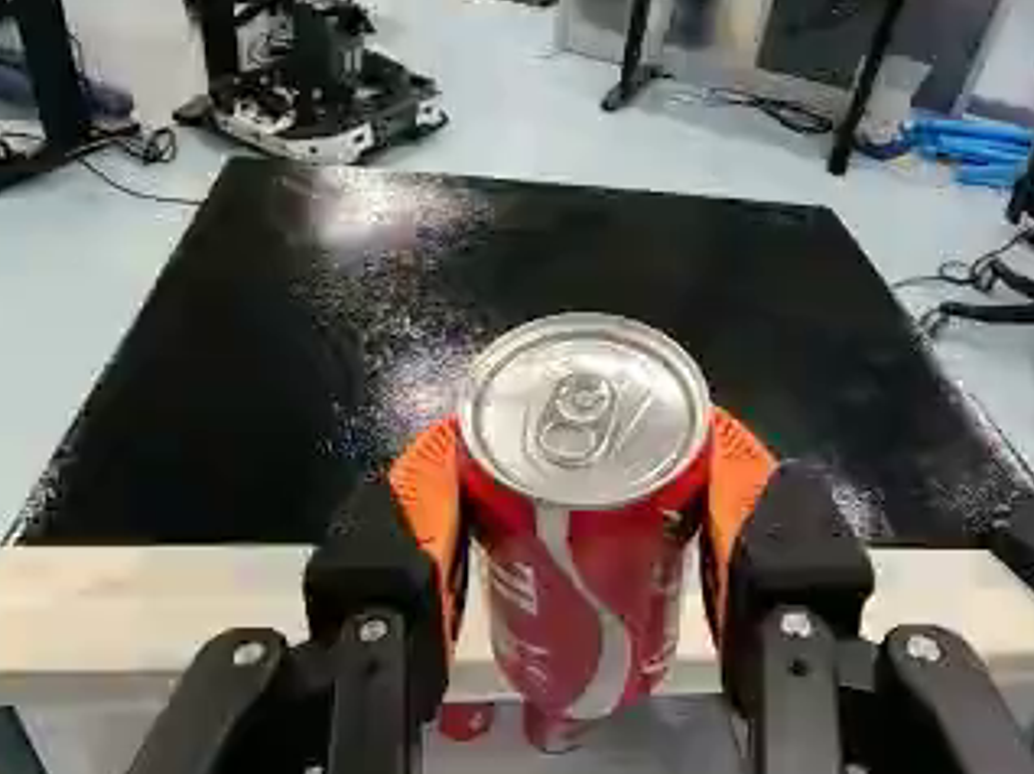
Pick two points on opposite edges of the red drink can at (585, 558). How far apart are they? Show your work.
True span ≈ 11.1 cm
Endpoints: (585, 317), (585, 720)
Span in pixels = 720 − 317 = 403 px
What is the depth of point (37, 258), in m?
1.730
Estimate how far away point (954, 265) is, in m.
2.384
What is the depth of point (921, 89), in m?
3.107
